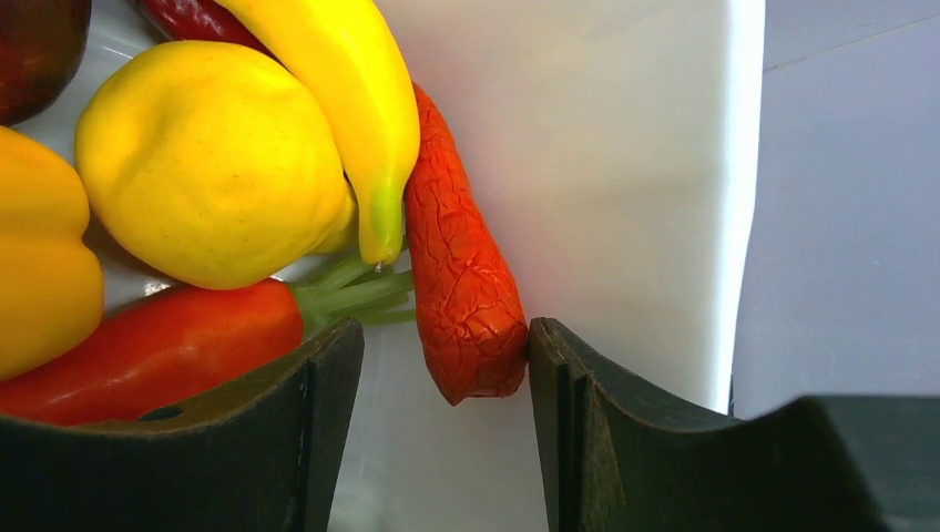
The camera is separated from the yellow fruit at column 206, row 157 by 5 inches.
